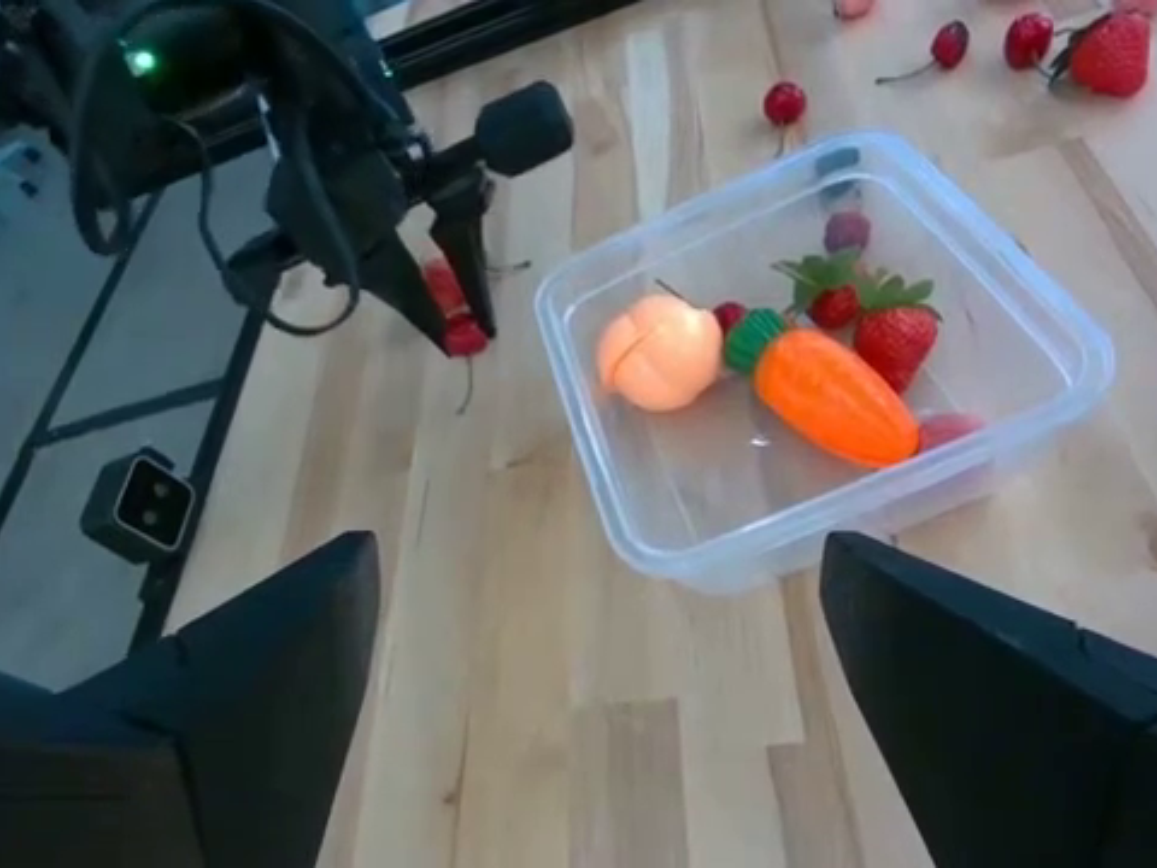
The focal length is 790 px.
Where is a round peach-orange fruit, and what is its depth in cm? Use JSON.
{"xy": [661, 350], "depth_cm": 33.7}
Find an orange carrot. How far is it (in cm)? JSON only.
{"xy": [840, 399], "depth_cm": 29.9}
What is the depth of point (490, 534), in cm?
37.2
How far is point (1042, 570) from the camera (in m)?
0.270
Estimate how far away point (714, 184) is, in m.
0.456
